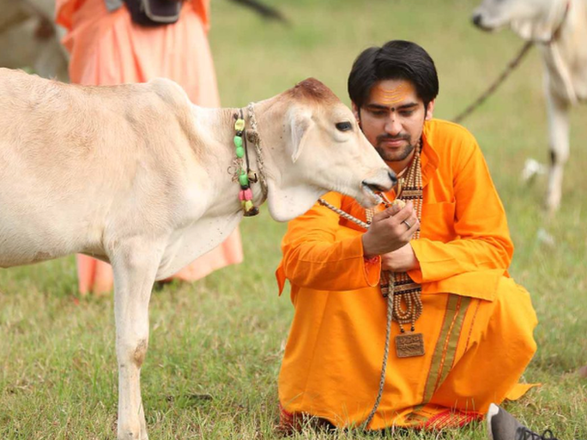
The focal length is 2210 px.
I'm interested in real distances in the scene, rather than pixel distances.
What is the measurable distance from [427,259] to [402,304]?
0.85 feet

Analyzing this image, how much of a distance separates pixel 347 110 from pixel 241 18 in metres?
25.9

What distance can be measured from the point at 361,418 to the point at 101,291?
352cm

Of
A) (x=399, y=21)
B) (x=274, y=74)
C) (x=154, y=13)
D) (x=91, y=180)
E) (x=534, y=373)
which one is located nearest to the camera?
(x=91, y=180)

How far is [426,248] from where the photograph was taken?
6.84 m

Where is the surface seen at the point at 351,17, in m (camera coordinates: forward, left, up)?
(31.05, -0.81, 2.84)

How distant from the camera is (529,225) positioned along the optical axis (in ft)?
42.7

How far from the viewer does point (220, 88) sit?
869 inches

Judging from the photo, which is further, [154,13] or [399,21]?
[399,21]

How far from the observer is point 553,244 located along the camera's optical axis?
12.3m

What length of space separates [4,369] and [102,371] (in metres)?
0.42

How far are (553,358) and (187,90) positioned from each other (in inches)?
108

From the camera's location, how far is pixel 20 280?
11129mm

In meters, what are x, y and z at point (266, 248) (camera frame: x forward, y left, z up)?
(12.59, 0.15, -0.16)

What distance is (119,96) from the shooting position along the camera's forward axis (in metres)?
6.57

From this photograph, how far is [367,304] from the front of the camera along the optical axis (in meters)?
7.05

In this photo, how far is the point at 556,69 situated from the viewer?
559 inches

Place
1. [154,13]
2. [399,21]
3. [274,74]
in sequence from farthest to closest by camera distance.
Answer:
[399,21] → [274,74] → [154,13]

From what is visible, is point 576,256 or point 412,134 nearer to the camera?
point 412,134

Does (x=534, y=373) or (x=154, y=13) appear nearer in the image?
(x=534, y=373)

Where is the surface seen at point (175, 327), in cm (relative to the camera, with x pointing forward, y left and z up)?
(950, 51, -46)

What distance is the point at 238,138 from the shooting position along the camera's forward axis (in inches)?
256

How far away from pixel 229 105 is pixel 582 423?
13.4 meters
